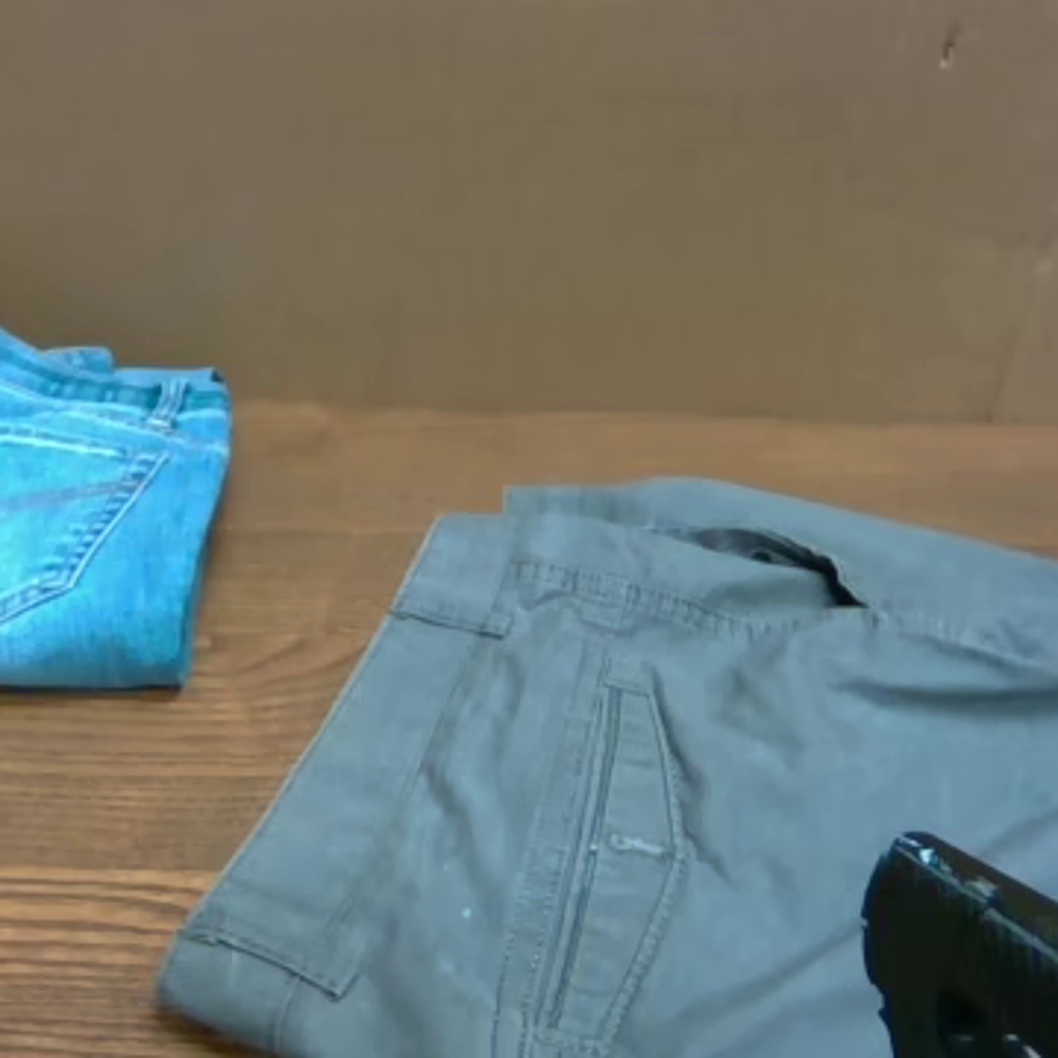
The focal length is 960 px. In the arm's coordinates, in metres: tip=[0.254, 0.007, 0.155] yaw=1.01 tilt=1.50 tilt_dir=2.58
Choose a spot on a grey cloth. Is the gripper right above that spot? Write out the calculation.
Grey cloth: pixel (703, 680)
Spot straight below the gripper: below the image
Offset right in the image: about 0.118 m
Offset up in the image: about 0.235 m
Image right, in the arm's axes = (cos(yaw), sin(yaw)) = (cos(1.01), sin(1.01)) = (0.532, 0.847)
Image up, in the arm's axes = (-sin(yaw), cos(yaw)) = (-0.847, 0.532)
Move = offset right * image right + offset up * image up = 0.118 * (0.532, 0.847) + 0.235 * (-0.847, 0.532) = (-0.136, 0.225) m
New position = tip + move = (0.254, 0.007) + (-0.136, 0.225) = (0.118, 0.232) m
Distance to move = sqrt((-0.136)^2 + 0.225^2) = 0.263 m
Lined up (within 0.02 m)? 0.263 >= 0.02, so no
